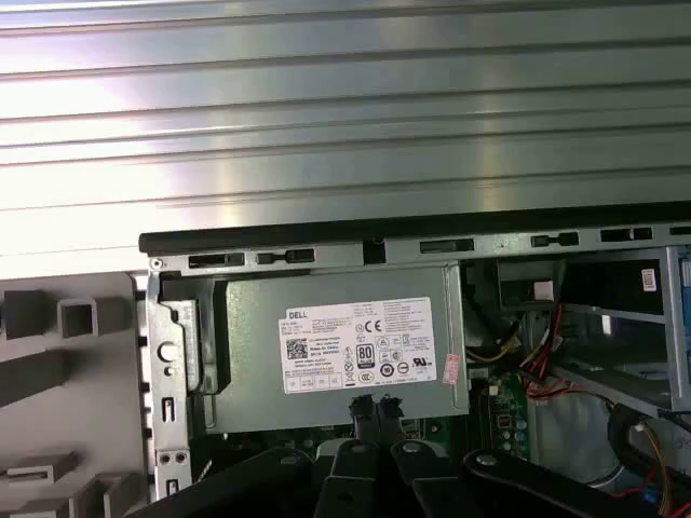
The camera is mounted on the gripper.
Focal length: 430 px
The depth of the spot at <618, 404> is 31.8 centimetres.
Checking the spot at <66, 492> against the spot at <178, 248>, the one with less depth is the spot at <178, 248>.
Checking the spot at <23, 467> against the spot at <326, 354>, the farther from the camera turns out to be the spot at <23, 467>.
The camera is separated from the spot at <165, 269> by 20.3 centimetres.
